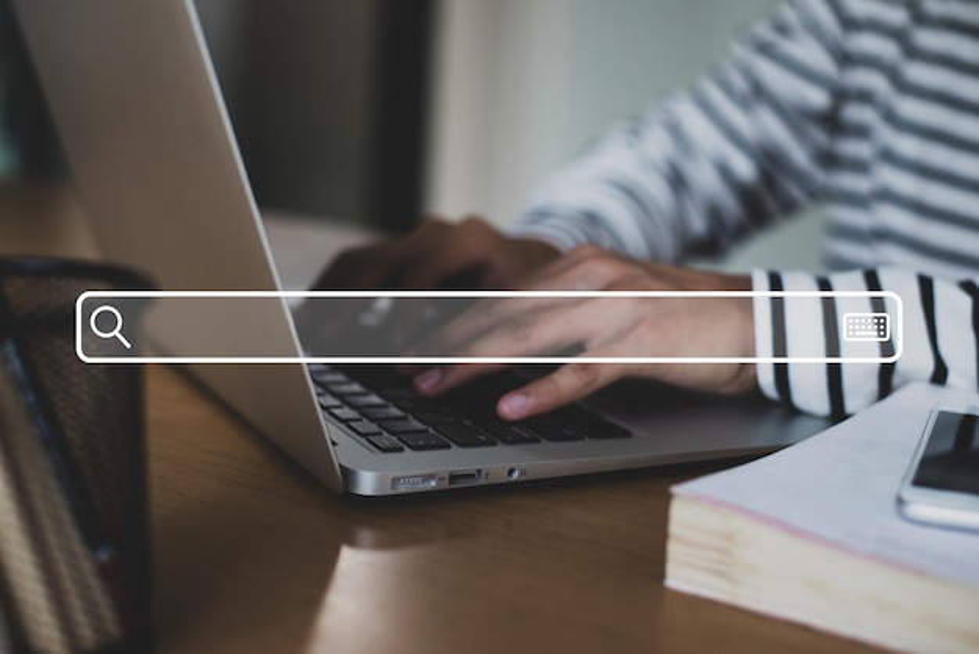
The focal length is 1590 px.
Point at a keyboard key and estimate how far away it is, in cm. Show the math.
Pixel: (466, 435)
Opposite edges: (437, 427), (494, 443)
Size in the image = sqrt((494 - 437)**2 + (443 - 427)**2) = 59 px
Real size ~ 2.6 cm
Depth = focal length * real size / size in the image = 1590 * 2.6 / 59 = 70.1 cm
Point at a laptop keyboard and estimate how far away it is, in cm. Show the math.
Pixel: (441, 415)
Opposite edges: (316, 393), (629, 434)
Size in the image = sqrt((629 - 316)**2 + (434 - 393)**2) = 316 px
Real size ~ 14.2 cm
Depth = focal length * real size / size in the image = 1590 * 14.2 / 316 = 71.4 cm
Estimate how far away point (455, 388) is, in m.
0.762
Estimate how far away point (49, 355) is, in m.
0.509
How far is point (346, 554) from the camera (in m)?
0.605
